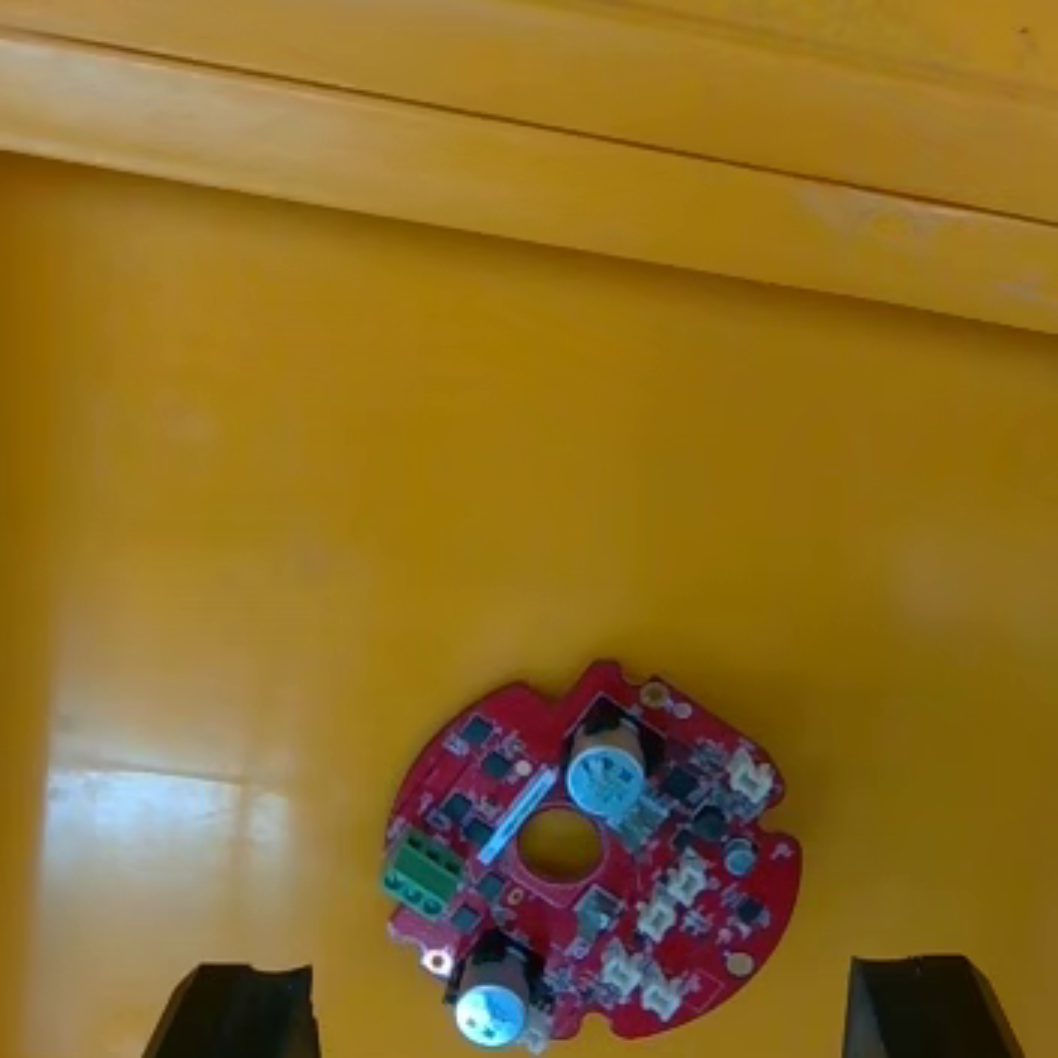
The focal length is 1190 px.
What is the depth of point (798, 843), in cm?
26.0
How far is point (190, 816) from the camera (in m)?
0.263
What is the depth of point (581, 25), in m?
0.153
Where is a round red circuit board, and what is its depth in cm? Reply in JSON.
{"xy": [590, 858], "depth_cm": 26.6}
